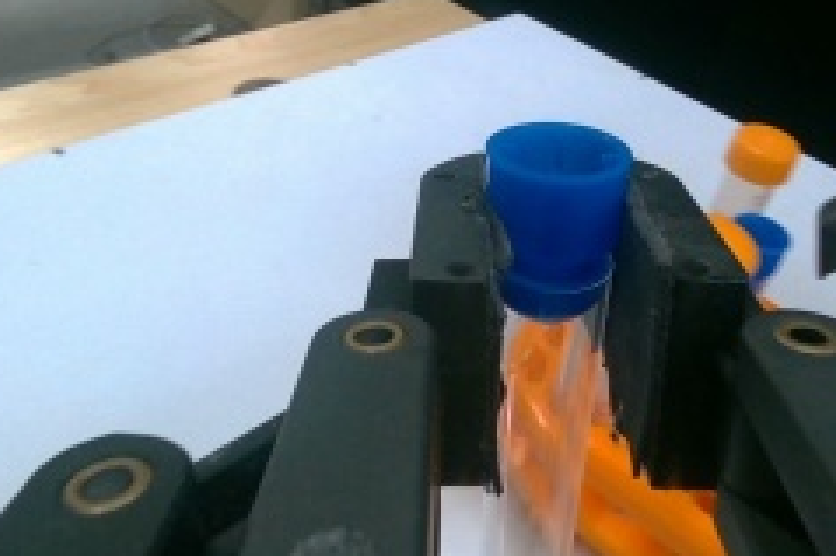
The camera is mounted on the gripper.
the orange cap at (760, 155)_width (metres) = 0.02
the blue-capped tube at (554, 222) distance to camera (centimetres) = 9
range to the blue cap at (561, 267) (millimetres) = 96
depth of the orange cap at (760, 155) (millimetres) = 237
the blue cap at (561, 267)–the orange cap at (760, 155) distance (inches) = 6
